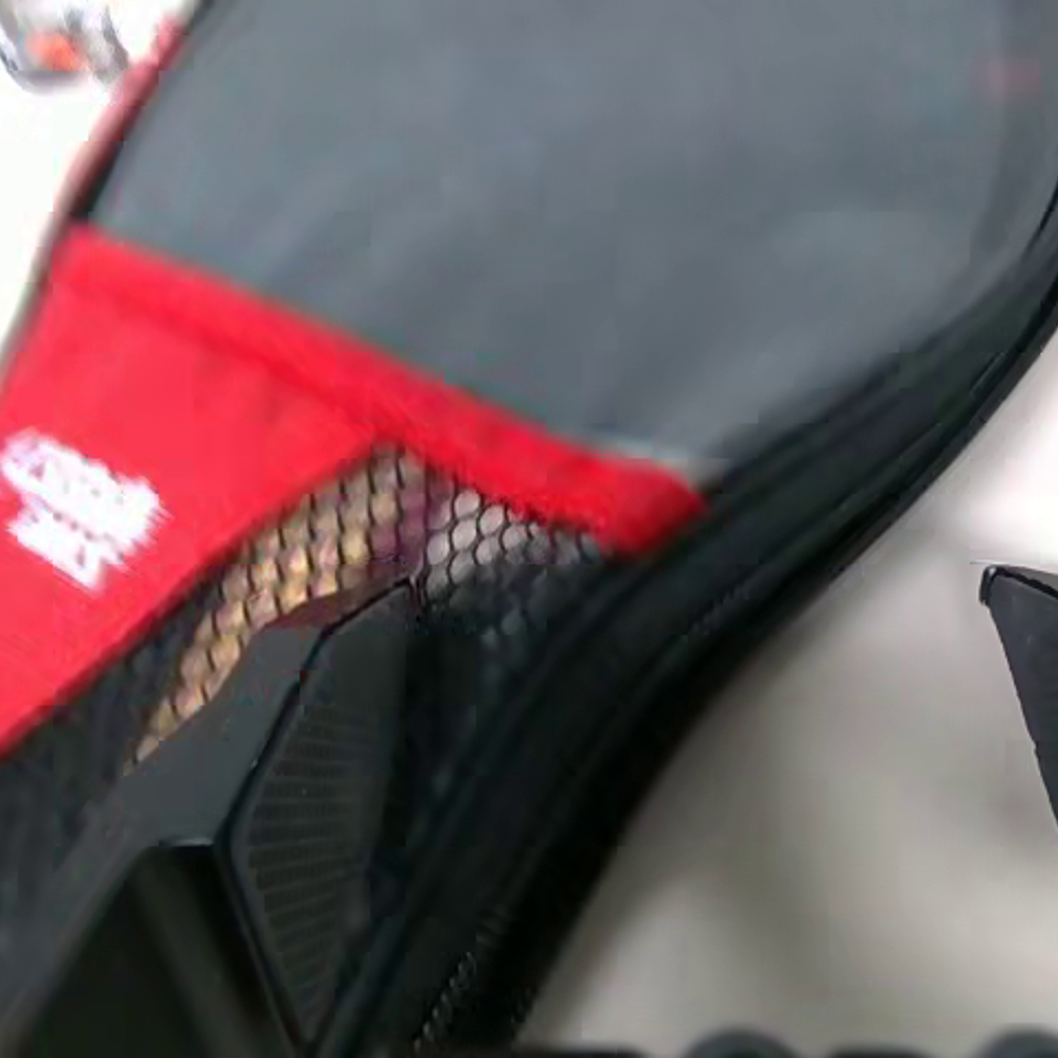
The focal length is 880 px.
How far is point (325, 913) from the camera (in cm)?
7.1
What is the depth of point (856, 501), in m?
0.117
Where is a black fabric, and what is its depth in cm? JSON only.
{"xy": [653, 221], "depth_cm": 13.1}
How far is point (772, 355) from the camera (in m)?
0.112
